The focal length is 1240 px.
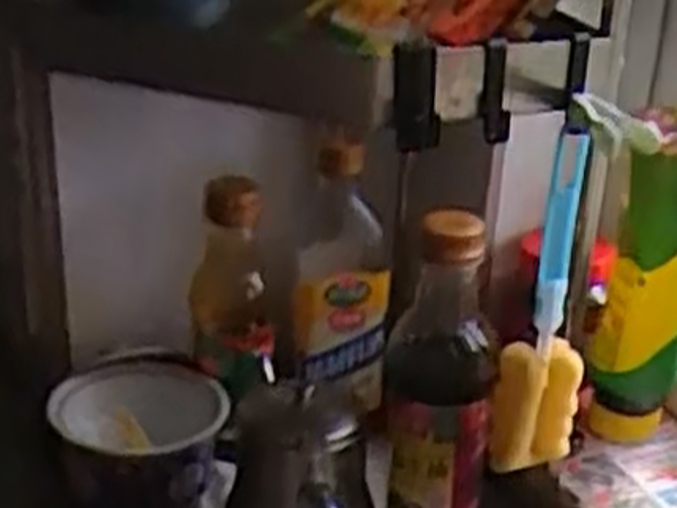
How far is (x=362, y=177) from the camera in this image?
95.9 cm

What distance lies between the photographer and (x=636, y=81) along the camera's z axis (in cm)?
81.0

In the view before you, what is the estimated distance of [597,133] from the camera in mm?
680

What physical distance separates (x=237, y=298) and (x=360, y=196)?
12.4 cm

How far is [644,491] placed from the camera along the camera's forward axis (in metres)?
0.838

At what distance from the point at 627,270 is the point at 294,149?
303 millimetres

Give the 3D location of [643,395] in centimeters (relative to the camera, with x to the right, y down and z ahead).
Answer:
(21.6, 10.0, 86.4)

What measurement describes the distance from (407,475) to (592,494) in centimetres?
12.7

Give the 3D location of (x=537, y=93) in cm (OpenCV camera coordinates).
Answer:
(11.7, -9.3, 73.0)

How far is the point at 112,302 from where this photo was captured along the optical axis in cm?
125.9

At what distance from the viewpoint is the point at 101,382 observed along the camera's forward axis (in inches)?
37.44

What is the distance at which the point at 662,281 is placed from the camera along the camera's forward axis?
0.787 m

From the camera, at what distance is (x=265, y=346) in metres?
0.969

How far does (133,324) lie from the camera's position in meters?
1.258

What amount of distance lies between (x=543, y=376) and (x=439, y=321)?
104mm

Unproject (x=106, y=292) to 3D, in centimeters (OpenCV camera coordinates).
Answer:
(-22.7, 4.0, 125.9)
